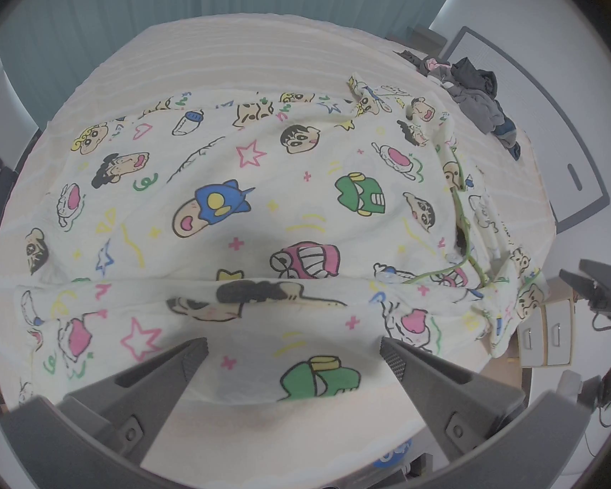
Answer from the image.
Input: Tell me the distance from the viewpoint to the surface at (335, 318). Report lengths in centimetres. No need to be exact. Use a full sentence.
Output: The surface at (335, 318) has a depth from the camera of 9 cm.
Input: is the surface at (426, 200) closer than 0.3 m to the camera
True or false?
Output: True.
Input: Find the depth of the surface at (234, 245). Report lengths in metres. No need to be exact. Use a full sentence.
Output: The surface at (234, 245) is at a depth of 0.11 m.
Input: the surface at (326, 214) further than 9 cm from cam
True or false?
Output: True.
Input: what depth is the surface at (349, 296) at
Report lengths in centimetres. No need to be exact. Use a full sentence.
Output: Looking through the camera, the surface at (349, 296) is about 9 cm away.
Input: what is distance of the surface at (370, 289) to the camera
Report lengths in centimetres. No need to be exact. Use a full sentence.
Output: Measured from the camera, the surface at (370, 289) is 10 cm away.
